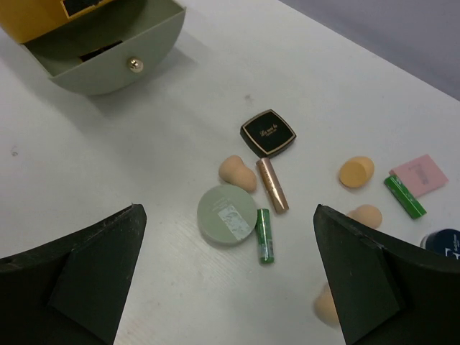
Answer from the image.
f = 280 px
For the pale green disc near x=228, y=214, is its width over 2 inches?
yep
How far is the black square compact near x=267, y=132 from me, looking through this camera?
16.6 inches
